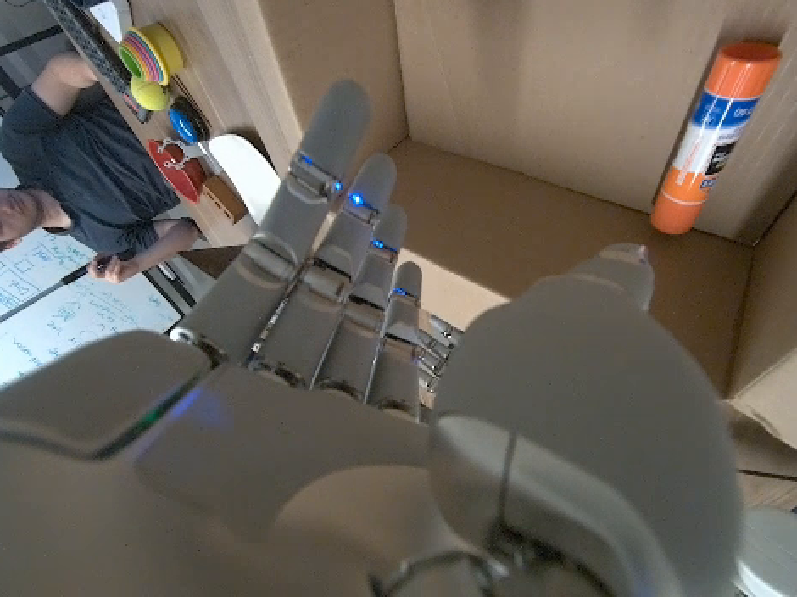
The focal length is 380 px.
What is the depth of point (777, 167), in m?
0.23
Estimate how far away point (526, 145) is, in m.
0.32
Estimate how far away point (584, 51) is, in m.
0.25
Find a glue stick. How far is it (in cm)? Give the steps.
Position in the image: (716, 131)
Edges: (689, 122), (735, 147)
Size in pixels = √((735 − 689)² + (147 − 122)²) = 52 px
Actual size ≈ 2.9 cm
Distance from the camera = focal length × actual size / size in pixels = 380 × 2.9 / 52 = 21.2 cm
